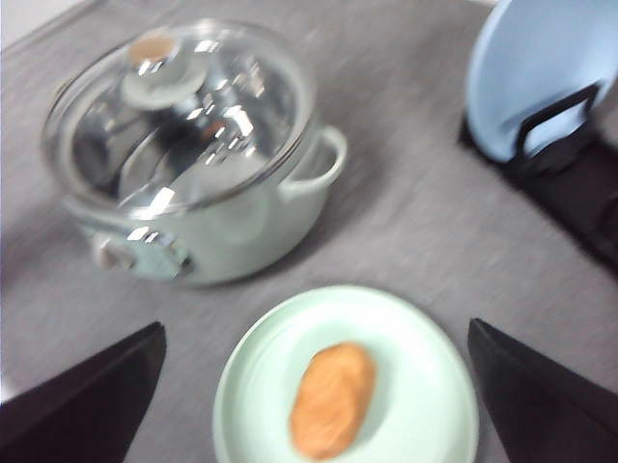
What is the true 3D distance from the spot at <356, 324> to the spot at <359, 155>? I need it in cm. 21.3 cm
i need the depth for the blue plate @ <541, 78>
I need it in cm. 45.1 cm
the depth at the potato @ <333, 399>? I need it in cm. 31.9 cm
Which is farther from the spot the photo was taken from, the green plate @ <425, 387> or the steamer @ <194, 145>? the steamer
Depth-wise, which is further back, the spot at <226, 50> or the spot at <31, 31>? the spot at <31, 31>
What's the distance to the spot at <603, 261> from the camera position? I need it in cm. 40.5 cm
Camera distance of the spot at <2, 82>? I need it in cm. 67.3 cm
How far is the spot at <575, 364> from where the picture was taken? I need it in cm. 36.7 cm
